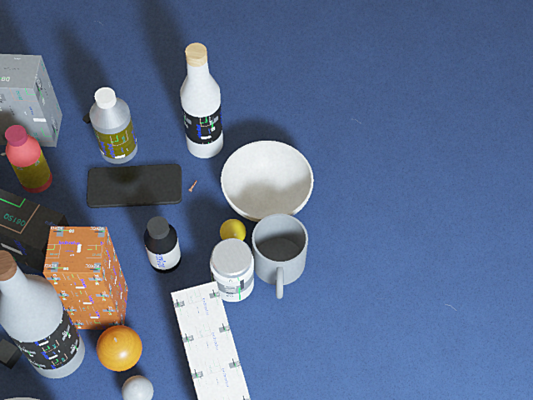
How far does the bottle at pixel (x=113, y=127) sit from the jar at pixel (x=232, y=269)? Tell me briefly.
About 0.30 metres apart.

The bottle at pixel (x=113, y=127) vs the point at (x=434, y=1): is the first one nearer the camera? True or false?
True.

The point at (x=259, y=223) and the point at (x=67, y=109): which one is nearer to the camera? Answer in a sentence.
The point at (x=259, y=223) is the nearer one.

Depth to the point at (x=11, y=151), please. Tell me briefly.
Depth: 1.18 metres.

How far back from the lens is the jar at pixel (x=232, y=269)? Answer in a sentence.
Its depth is about 1.10 metres.

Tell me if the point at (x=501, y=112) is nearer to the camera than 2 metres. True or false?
True.

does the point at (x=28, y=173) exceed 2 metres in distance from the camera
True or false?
False.

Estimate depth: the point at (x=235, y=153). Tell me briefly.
Close to 1.25 metres.

